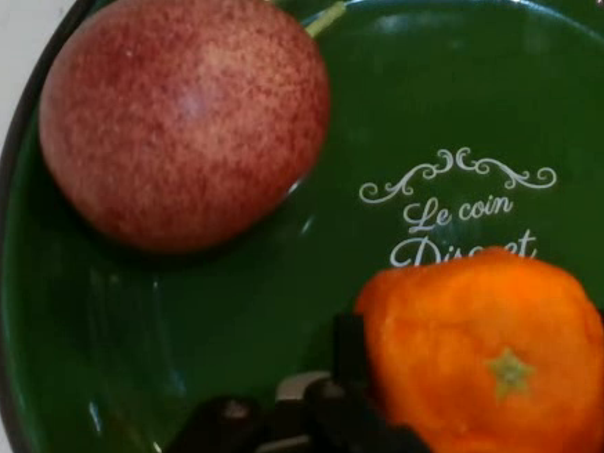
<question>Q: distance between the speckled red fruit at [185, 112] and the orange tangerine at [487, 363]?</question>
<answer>7.8 centimetres.</answer>
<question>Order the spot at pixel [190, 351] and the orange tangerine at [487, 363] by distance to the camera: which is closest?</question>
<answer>The orange tangerine at [487, 363].</answer>
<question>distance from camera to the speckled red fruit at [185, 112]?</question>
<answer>17.2 centimetres.</answer>
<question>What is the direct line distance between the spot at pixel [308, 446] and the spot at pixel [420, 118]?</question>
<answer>12.2 centimetres.</answer>
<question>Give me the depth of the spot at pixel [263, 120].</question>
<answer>17.8 centimetres.</answer>
